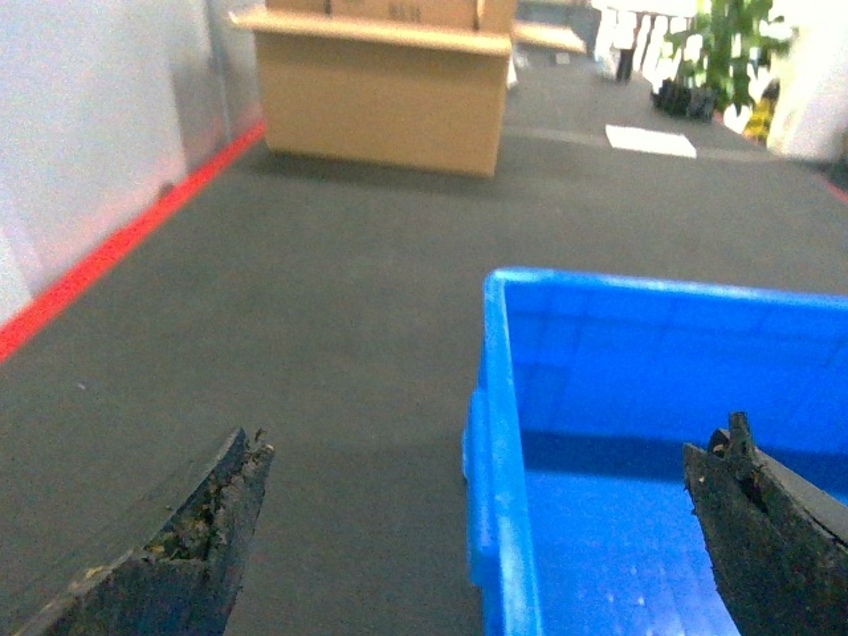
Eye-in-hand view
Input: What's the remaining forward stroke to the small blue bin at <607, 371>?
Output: About 28.1 cm along the axis.
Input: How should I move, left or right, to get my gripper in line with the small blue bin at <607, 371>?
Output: Should be right.
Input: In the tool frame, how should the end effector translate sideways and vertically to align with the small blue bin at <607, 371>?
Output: Move the gripper 13.2 cm to the right and 18.0 cm down.
